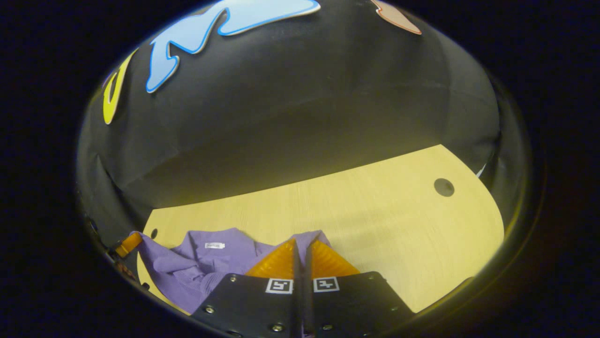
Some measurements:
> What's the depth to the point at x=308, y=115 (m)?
0.235m
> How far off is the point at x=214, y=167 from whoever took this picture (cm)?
29.5cm
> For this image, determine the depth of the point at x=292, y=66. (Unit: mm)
170mm
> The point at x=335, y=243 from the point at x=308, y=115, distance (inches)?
9.5in
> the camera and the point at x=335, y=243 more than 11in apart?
No
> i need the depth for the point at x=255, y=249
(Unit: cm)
21.9cm
